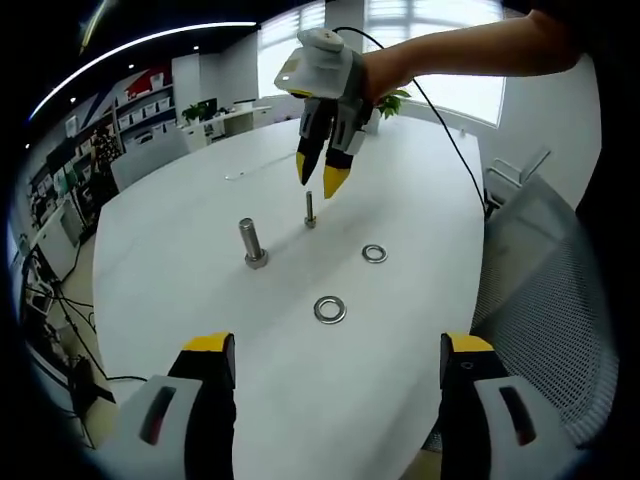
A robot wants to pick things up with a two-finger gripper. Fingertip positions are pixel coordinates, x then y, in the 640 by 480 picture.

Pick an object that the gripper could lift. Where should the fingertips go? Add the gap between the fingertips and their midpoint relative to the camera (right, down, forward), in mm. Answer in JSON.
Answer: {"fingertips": [[233, 244], [269, 240]], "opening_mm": 48, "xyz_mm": [-99, -3, 258]}

